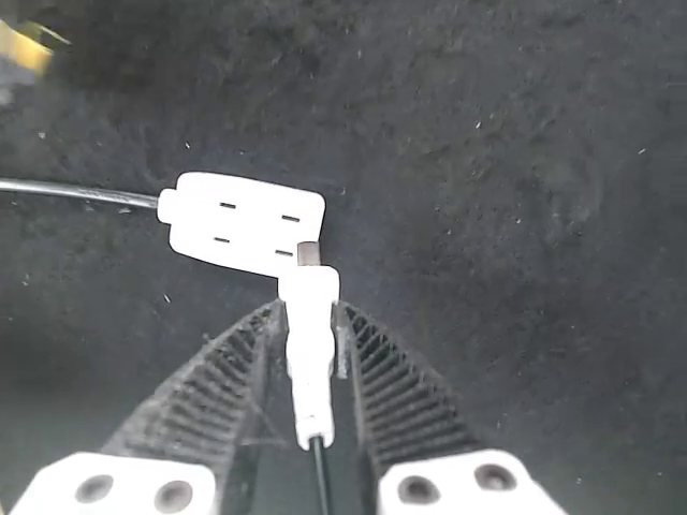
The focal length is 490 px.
From the viewpoint of this photo, the white outlet socket at (242, 227) is 0.17 metres away.
From the lens, the point at (118, 221) is about 0.18 metres away.
From where the picture was taken, the point at (493, 480) is about 0.08 metres away.
Looking at the point at (671, 370) and the point at (305, 258), the camera sits closer to the point at (305, 258).
A string stretched from the white two-prong plug at (309, 355) to the white outlet socket at (242, 227) would measure 0.07 metres.
Seen from the camera, the white two-prong plug at (309, 355) lies at a depth of 0.12 metres.
